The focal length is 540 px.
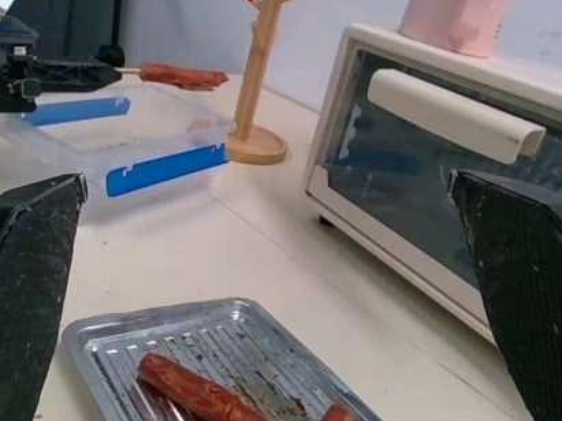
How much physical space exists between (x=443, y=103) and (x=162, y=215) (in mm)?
258

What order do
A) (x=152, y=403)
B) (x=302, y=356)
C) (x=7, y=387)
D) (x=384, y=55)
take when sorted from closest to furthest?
1. (x=7, y=387)
2. (x=152, y=403)
3. (x=302, y=356)
4. (x=384, y=55)

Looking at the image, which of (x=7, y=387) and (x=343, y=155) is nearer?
(x=7, y=387)

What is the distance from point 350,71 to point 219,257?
7.78 inches

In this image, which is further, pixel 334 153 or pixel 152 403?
pixel 334 153

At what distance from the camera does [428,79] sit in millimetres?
411

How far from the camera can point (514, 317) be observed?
8.4cm

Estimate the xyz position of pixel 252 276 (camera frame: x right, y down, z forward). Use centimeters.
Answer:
(-2.3, 5.2, 43.6)

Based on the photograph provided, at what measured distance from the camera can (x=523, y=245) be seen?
0.266ft

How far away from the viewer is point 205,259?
0.440 m

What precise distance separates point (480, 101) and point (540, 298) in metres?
0.329

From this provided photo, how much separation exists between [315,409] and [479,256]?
0.245 metres

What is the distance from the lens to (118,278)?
0.386 metres

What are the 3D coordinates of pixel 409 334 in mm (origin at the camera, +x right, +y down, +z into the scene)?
(96, 92, 421)

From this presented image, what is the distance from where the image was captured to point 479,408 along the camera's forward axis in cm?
36.6

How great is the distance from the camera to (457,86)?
1.284ft

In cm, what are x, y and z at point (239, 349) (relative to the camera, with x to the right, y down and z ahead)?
(-2.6, 8.7, 34.7)

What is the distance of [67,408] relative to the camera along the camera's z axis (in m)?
0.278

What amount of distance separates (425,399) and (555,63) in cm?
48.9

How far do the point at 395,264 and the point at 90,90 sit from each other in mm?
288

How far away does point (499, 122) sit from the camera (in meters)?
0.334

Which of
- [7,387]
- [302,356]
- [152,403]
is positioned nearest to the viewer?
[7,387]

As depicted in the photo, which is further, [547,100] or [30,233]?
[547,100]
